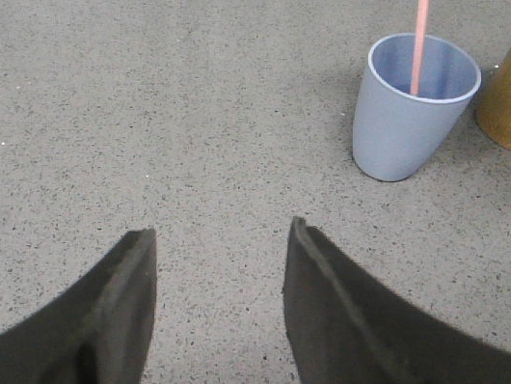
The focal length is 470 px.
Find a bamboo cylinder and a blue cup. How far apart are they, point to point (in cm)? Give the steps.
Bamboo cylinder: at (503, 107), depth ≈ 41.4 cm
Blue cup: at (400, 126), depth ≈ 33.9 cm
Offset across the image ≈ 11.9 cm
Depth offset = 41.4 - 33.9 = 7.5 cm
Straight-line distance = √(offset across the image² + depth offset²) = √(11.9² + 7.5²) = 14.1 cm
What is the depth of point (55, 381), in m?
0.062
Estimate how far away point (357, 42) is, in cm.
53.3
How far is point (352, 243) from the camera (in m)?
0.363
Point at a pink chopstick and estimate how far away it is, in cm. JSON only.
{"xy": [419, 19], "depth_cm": 32.5}
